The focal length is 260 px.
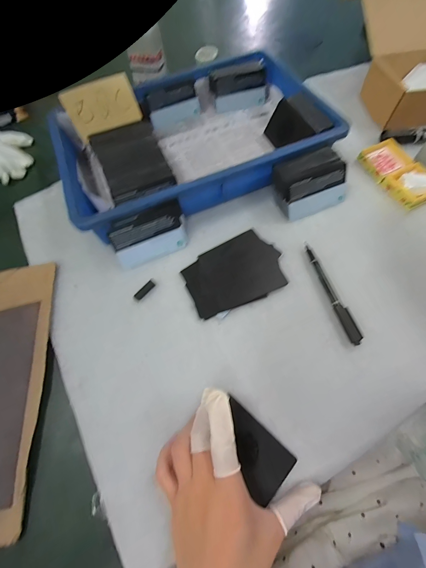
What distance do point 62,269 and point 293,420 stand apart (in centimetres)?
32.7

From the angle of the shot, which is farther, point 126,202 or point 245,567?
point 126,202

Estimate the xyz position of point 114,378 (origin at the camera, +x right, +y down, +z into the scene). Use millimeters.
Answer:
(-106, 102, 287)

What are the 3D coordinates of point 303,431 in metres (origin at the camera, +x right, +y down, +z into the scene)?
(0.086, 0.140, 0.251)

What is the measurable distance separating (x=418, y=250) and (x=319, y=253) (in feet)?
0.403

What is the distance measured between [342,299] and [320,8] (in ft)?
2.805

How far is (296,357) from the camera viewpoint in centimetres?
28.2

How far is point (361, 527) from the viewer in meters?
0.294

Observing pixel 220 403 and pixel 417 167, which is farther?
pixel 417 167

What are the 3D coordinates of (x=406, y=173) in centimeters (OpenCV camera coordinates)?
(26.0, -14.8, 35.6)

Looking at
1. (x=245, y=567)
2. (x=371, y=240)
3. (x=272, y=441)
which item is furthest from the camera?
(x=371, y=240)

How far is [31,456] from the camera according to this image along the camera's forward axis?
9.71 inches

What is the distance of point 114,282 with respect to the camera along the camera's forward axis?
0.337m

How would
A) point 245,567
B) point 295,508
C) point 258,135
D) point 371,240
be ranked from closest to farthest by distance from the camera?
point 245,567, point 295,508, point 371,240, point 258,135

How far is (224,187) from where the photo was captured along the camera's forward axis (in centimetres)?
34.4

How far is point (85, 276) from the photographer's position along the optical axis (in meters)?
0.344

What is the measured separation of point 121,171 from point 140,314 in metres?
0.192

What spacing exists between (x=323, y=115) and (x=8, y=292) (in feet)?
1.538

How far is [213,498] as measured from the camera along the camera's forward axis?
0.654 feet

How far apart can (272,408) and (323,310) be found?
0.404 ft

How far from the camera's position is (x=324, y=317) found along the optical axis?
0.300 m

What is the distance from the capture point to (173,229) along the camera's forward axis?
1.111ft

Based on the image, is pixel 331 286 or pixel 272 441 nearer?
pixel 272 441
